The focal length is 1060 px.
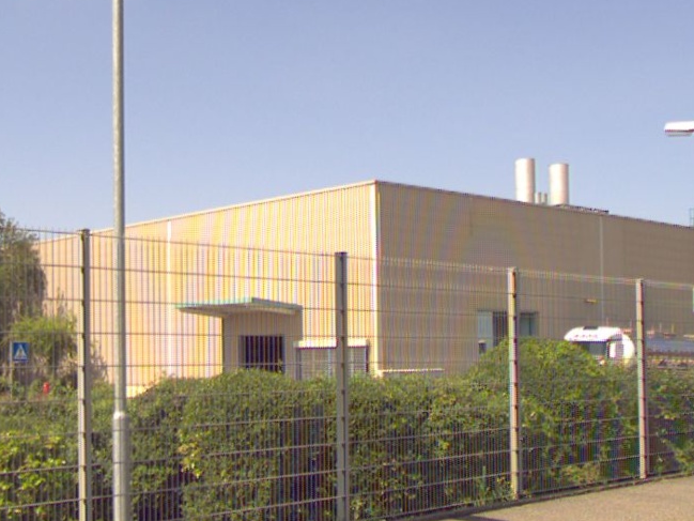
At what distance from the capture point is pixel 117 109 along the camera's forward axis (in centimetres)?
697

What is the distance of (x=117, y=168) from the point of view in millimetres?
6878

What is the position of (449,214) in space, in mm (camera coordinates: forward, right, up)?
(55069, 4820, 2133)

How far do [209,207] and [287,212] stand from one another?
6080 mm

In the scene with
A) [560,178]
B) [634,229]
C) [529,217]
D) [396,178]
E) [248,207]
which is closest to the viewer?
[396,178]

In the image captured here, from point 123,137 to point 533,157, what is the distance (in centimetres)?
7573

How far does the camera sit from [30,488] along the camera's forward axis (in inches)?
334

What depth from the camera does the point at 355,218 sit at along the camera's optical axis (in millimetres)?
51738

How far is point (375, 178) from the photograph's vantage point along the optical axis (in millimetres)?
51205

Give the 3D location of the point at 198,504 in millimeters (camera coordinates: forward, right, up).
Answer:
(10469, -1476, -2346)

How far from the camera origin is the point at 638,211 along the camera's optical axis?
69.1m

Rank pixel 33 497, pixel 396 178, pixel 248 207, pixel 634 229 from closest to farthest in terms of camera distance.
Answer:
pixel 33 497 < pixel 396 178 < pixel 248 207 < pixel 634 229

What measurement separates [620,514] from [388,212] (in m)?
42.4

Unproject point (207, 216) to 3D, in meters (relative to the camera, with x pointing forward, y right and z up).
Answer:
(58.77, -7.71, 2.39)

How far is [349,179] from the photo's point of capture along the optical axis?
52.0 meters

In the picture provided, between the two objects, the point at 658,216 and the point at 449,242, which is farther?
the point at 658,216

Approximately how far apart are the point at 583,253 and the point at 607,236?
10.0ft

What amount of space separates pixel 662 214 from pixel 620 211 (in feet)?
16.7

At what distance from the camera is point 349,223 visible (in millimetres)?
52076

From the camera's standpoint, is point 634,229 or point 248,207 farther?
point 634,229

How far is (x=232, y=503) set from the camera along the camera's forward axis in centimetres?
1016

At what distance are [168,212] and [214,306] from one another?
8.17 metres

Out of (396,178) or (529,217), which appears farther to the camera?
(529,217)
